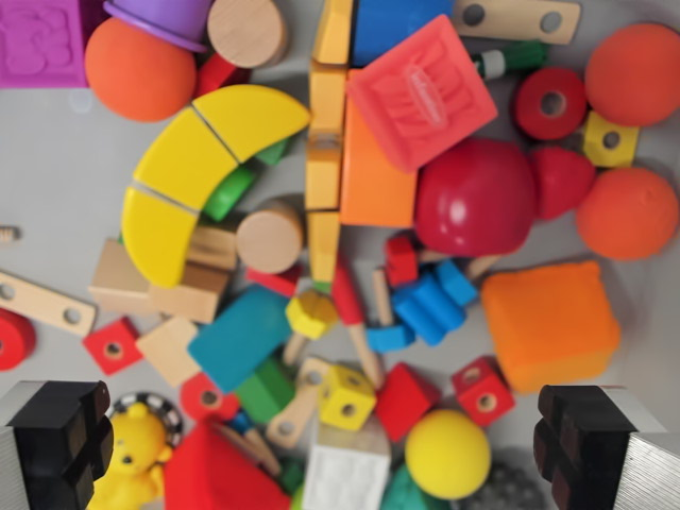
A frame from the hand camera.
What's the minimum gripper opening that fits around the smooth yellow ball near (447,446)? Answer: 6.3 centimetres
What's the range from the camera to the soft orange cube near (556,332)? Answer: 36.6 centimetres
Distance from the soft orange cube near (556,332) to the smooth yellow ball near (447,446)? Answer: 11.2 centimetres
